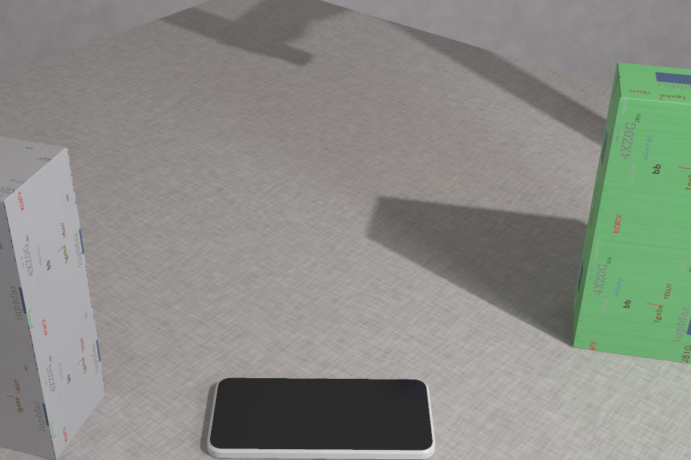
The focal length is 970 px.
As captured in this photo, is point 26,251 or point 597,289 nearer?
point 26,251

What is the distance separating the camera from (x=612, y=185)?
0.67 metres

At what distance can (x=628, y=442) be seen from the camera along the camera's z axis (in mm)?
668

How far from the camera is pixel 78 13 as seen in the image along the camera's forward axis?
110.37 inches

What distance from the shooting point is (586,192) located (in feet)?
3.13

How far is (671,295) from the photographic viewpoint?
2.327 feet

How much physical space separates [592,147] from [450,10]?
78.75 inches

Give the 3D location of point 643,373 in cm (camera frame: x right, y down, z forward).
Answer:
(22.4, 10.8, 72.9)

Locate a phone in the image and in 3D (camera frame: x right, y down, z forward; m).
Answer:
[321,419], at (-0.017, 0.131, 0.669)

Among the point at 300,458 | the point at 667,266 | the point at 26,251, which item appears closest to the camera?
the point at 26,251

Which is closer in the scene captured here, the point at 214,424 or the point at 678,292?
the point at 214,424

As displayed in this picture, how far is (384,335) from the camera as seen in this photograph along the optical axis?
76.1cm

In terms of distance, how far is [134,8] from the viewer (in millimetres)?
2817

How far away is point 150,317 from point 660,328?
394mm

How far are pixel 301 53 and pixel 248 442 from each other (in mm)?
690

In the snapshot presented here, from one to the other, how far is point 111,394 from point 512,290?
13.25 inches

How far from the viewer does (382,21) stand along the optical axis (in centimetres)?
133.3

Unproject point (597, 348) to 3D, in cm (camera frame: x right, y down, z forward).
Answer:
(19.4, 9.1, 74.8)
